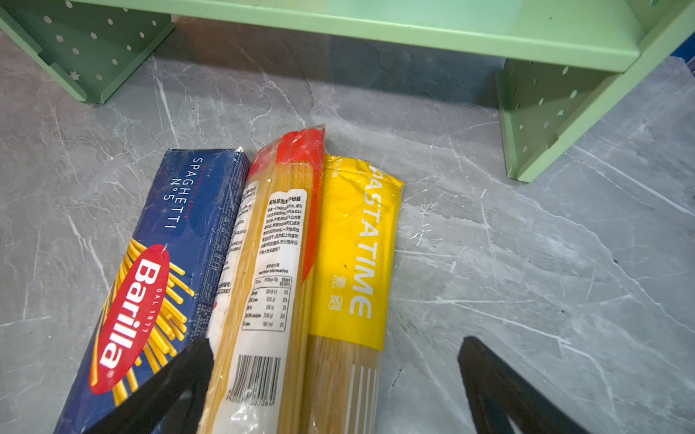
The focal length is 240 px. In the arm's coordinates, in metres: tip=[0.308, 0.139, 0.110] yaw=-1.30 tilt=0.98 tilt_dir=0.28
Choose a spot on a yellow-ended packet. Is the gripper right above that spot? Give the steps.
Yellow-ended packet: at (353, 255)
Spot straight below the gripper: (338, 351)
Error right in the picture ≈ 0.012 m
Error up in the picture ≈ 0.058 m
Picture right, in the arm's axes = (cos(yaw), sin(yaw)) = (cos(-1.30), sin(-1.30)) = (0.267, -0.964)
Picture up, in the arm's axes = (-sin(yaw), cos(yaw)) = (0.964, 0.267)
Move = error right * picture right + error up * picture up = 0.012 * (0.267, -0.964) + 0.058 * (0.964, 0.267) = (0.059, 0.004) m
Goal = tip + move = (0.308, 0.139) + (0.059, 0.004) = (0.367, 0.143) m
Distance to move = sqrt(0.059^2 + 0.004^2) = 0.059 m
Lined up (within 0.02 m)? 0.059 >= 0.02, so no
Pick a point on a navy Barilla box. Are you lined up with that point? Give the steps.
Navy Barilla box: at (151, 271)
Spot straight below the gripper: (338, 351)
Error right in the picture ≈ -0.130 m
Error up in the picture ≈ 0.047 m
Picture right, in the arm's axes = (cos(yaw), sin(yaw)) = (cos(-1.30), sin(-1.30)) = (0.267, -0.964)
Picture up, in the arm's axes = (-sin(yaw), cos(yaw)) = (0.964, 0.267)
Move = error right * picture right + error up * picture up = -0.130 * (0.267, -0.964) + 0.047 * (0.964, 0.267) = (0.011, 0.138) m
Goal = tip + move = (0.308, 0.139) + (0.011, 0.138) = (0.319, 0.277) m
Distance to move = sqrt(0.011^2 + 0.138^2) = 0.138 m
Lined up (within 0.02 m)? 0.138 >= 0.02, so no
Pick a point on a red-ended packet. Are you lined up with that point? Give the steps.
Red-ended packet: at (271, 240)
Spot straight below the gripper: (338, 351)
Error right in the picture ≈ -0.047 m
Error up in the picture ≈ 0.064 m
Picture right, in the arm's axes = (cos(yaw), sin(yaw)) = (cos(-1.30), sin(-1.30)) = (0.267, -0.964)
Picture up, in the arm's axes = (-sin(yaw), cos(yaw)) = (0.964, 0.267)
Move = error right * picture right + error up * picture up = -0.047 * (0.267, -0.964) + 0.064 * (0.964, 0.267) = (0.049, 0.062) m
Goal = tip + move = (0.308, 0.139) + (0.049, 0.062) = (0.357, 0.201) m
Distance to move = sqrt(0.049^2 + 0.062^2) = 0.079 m
Lined up (within 0.02 m)? 0.079 >= 0.02, so no
